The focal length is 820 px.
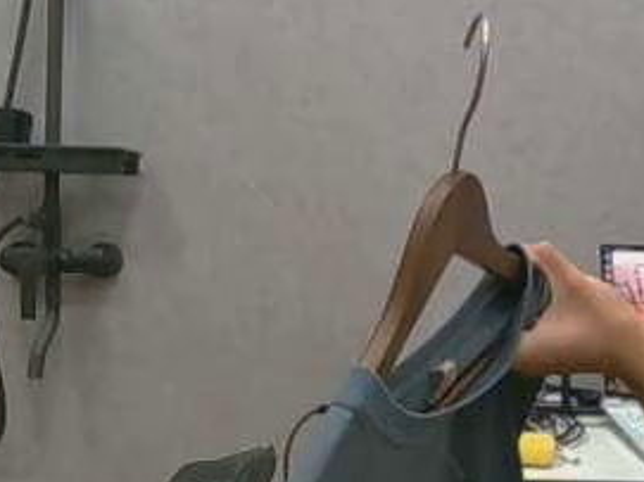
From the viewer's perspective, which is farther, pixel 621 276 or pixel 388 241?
pixel 388 241

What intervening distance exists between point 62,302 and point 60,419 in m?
0.20

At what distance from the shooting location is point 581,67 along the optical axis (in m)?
1.32

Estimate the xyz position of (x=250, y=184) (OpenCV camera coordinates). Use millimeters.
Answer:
(-109, -98, 1420)

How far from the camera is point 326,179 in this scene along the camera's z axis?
1399 mm

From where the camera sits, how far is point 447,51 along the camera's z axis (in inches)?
53.45

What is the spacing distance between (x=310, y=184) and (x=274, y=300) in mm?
204

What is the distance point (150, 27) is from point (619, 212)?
2.767 ft

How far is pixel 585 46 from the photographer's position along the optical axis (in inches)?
52.04

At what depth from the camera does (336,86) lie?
1389 mm

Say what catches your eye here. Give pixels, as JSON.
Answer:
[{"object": "wooden hanger", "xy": [440, 233]}]

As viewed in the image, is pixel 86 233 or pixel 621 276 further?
pixel 86 233

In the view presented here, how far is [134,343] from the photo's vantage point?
4.811ft

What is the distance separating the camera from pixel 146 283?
1.46 m

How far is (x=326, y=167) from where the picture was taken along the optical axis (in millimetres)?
1398

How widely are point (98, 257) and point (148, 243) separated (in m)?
0.08

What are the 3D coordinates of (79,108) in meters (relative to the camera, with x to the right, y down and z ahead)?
(-0.394, -0.226, 1.461)
